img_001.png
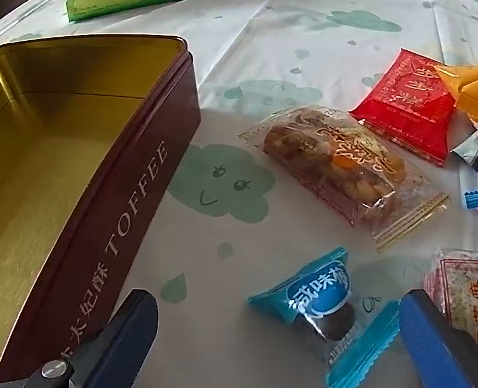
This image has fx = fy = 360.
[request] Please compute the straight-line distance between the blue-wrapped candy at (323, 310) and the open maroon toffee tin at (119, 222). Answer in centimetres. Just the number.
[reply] 8.6
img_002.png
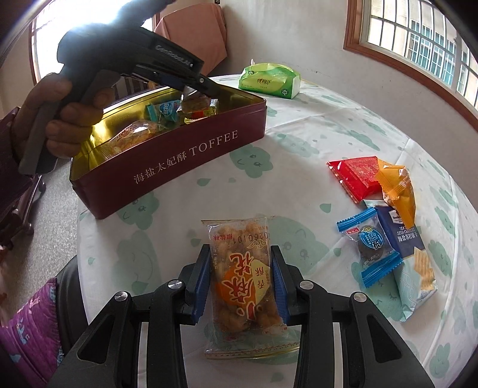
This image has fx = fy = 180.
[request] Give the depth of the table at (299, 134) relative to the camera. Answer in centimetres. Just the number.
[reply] 24.7
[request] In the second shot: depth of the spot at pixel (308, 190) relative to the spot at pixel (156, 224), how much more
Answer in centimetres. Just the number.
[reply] 2.9
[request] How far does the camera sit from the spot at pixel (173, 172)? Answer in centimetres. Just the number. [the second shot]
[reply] 17.6
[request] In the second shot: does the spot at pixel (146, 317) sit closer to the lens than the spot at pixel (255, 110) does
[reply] yes
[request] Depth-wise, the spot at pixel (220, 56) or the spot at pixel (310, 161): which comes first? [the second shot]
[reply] spot at pixel (310, 161)
